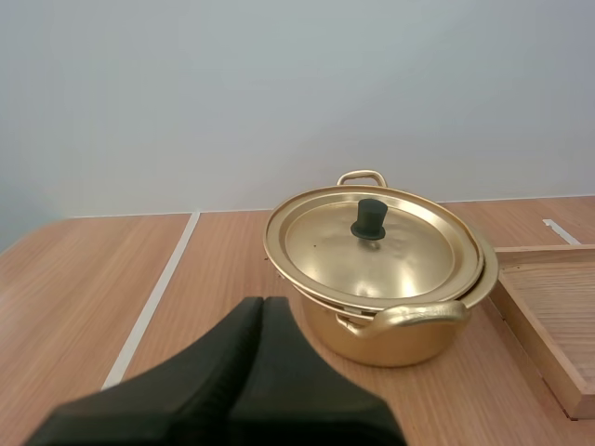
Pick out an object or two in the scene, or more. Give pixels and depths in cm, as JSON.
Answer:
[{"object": "lid", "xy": [391, 256], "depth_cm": 26.4}, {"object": "pot", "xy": [399, 341], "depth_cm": 23.5}]

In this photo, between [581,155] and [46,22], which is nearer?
[46,22]

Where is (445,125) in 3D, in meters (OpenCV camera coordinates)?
(0.176, -0.120, 0.447)

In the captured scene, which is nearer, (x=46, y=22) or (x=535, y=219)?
(x=46, y=22)

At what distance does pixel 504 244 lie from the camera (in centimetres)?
40.4

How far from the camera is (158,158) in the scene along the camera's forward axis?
1.529 ft

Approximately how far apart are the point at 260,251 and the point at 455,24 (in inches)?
12.99

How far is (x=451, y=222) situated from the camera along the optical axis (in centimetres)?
31.1

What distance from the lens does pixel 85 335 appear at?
12.19 inches

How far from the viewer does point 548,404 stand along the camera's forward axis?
9.40 inches

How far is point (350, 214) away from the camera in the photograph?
0.33 metres

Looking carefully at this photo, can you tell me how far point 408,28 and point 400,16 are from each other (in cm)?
1.6

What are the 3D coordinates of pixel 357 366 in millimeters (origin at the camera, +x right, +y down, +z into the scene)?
(40, 109, 272)

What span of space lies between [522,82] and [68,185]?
1.940ft

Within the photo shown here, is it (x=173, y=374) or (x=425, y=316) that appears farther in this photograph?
(x=425, y=316)

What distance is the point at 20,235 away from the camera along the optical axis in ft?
1.72

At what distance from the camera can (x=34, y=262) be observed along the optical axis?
41.5cm

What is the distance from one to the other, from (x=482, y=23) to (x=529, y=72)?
8.3 centimetres
